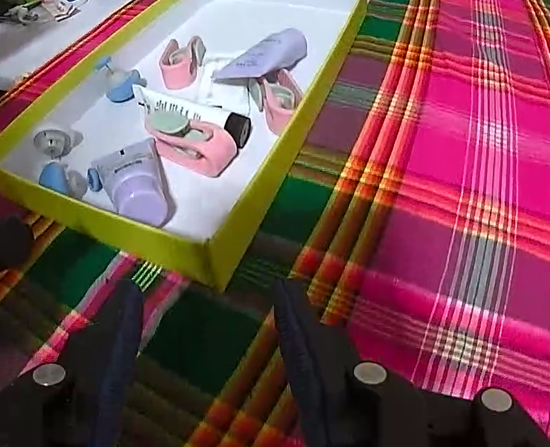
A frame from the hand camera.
Input: How far away from the viewer does the spot at pixel (458, 380) sit?
1: 0.084 metres
2: 0.152 metres
Output: 2
Input: In this image, is the spot at pixel (63, 147) over 0.4 metres away from the camera?
1: No
2: Yes
Output: 1
Input: Tell which is farther away: the spot at pixel (241, 262) or the spot at pixel (413, 11).
1: the spot at pixel (413, 11)
2: the spot at pixel (241, 262)
Output: 1
Input: How far off is the spot at pixel (47, 238) from whoever took this picture?
1: 0.105 metres
2: 0.202 metres
Output: 2
